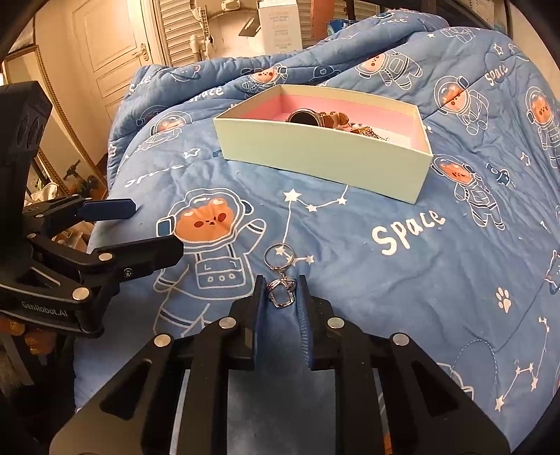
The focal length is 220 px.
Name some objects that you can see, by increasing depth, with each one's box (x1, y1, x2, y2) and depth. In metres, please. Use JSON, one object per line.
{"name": "white cardboard box", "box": [214, 84, 433, 204], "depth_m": 0.179}
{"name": "brown strap watch", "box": [286, 108, 349, 129], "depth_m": 0.219}

